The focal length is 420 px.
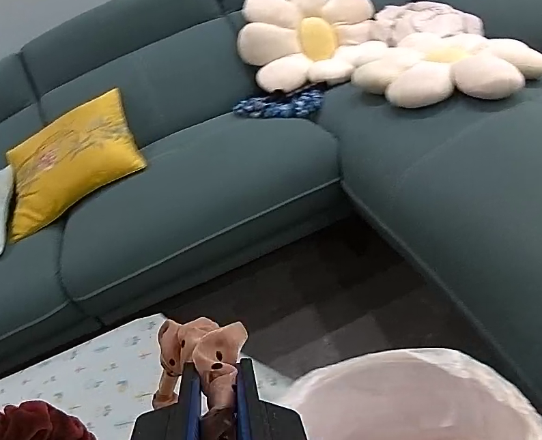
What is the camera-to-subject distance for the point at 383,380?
0.359 meters

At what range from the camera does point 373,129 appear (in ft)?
2.898

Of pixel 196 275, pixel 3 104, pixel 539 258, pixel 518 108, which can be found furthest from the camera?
pixel 3 104

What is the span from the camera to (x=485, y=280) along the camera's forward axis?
1.748 ft

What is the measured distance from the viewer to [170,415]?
0.088 meters

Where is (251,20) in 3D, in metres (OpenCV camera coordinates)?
(-0.047, -0.672, 1.310)

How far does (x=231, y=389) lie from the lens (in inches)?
4.20

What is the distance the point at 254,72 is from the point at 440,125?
2.418ft

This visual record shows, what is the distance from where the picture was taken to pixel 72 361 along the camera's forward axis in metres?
0.493

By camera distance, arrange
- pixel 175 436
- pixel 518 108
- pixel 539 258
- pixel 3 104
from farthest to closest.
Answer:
pixel 3 104
pixel 518 108
pixel 539 258
pixel 175 436

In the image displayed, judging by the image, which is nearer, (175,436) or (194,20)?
(175,436)

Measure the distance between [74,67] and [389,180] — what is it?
1115mm

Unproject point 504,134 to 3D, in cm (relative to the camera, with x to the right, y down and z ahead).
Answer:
(43.1, -16.6, 68.5)

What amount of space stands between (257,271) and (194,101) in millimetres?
574

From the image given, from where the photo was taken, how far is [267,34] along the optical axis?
128.2cm

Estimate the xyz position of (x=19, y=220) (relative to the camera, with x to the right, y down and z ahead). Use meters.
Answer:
(-0.672, -0.014, 1.001)

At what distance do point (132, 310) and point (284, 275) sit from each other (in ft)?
1.470

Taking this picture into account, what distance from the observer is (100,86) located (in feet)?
4.185

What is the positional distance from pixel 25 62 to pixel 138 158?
2.239 ft

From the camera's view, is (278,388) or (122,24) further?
(122,24)

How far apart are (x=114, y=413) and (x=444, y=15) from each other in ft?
4.758

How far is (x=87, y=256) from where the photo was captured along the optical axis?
2.847 feet

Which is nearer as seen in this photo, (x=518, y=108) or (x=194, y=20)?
(x=518, y=108)
